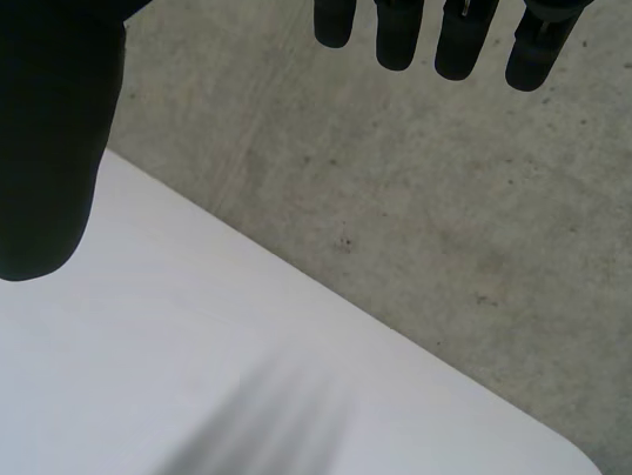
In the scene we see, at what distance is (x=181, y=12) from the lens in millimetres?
692

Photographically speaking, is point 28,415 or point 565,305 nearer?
point 28,415

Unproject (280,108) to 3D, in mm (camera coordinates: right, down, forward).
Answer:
(-53, -189, 676)

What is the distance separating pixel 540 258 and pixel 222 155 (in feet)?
1.571

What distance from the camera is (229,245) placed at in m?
0.657

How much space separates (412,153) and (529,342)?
11.97 inches

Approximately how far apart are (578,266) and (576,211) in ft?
0.238

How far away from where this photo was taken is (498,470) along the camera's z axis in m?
0.480

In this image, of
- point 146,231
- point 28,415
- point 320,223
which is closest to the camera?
point 28,415

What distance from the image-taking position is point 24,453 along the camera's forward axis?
0.259m

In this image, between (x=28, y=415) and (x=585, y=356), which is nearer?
(x=28, y=415)

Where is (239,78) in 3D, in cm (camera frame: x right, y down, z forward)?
(-11.5, -23.8, 68.5)

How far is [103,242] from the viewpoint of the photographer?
1.620 ft

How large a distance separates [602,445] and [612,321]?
177 mm

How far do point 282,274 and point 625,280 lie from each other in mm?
447

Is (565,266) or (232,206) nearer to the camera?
(565,266)

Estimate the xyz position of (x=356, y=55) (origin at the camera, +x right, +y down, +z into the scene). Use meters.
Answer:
(0.056, -0.249, 0.632)

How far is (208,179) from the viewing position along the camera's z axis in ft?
2.393

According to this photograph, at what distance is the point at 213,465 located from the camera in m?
0.314

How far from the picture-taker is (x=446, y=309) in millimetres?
660

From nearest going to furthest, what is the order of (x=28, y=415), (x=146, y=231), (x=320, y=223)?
(x=28, y=415) < (x=146, y=231) < (x=320, y=223)

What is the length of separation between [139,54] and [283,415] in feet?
1.993

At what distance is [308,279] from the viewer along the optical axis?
2.288 feet
